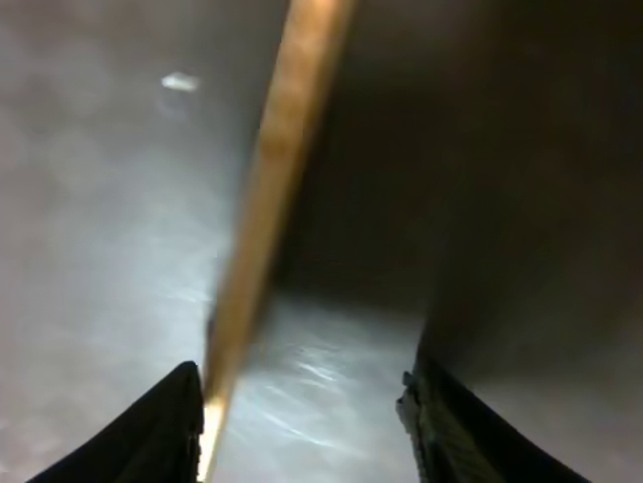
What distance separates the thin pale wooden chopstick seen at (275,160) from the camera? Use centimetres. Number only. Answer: 8.5
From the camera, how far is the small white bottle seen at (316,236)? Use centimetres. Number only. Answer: no small white bottle in view
